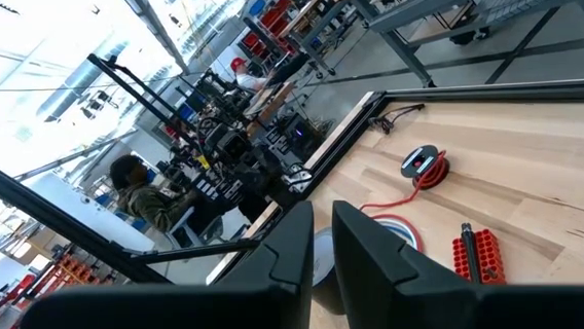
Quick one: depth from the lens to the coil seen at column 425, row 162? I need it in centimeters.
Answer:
52 cm
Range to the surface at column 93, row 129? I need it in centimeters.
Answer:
450 cm
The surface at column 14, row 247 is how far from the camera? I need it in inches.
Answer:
163 in
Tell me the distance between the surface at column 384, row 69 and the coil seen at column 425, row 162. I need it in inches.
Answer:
118 in
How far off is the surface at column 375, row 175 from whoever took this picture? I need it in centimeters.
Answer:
67 cm
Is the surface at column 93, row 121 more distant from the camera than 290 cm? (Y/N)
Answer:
Y
